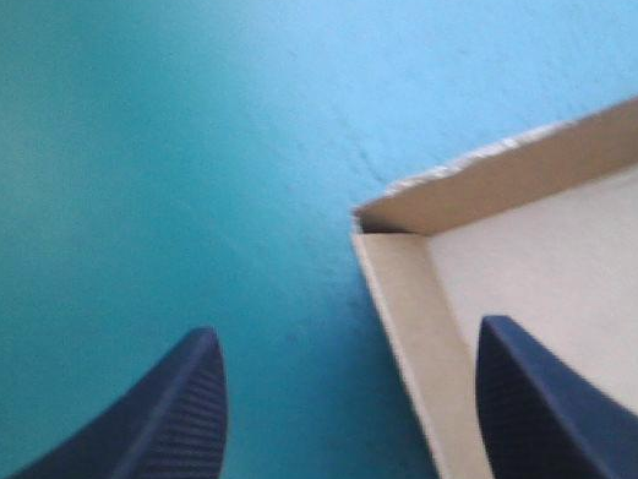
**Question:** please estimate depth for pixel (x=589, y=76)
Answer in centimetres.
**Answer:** Its depth is about 32.6 centimetres.

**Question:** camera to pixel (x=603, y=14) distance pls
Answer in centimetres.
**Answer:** Maybe 32.9 centimetres.

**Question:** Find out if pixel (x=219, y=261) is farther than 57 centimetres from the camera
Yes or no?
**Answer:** no

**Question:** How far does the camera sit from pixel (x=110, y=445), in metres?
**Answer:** It's roughly 0.080 metres from the lens.

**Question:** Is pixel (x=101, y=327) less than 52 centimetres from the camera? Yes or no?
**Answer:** yes

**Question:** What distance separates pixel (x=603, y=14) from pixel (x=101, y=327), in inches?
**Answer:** Around 13.1 inches, point to point.

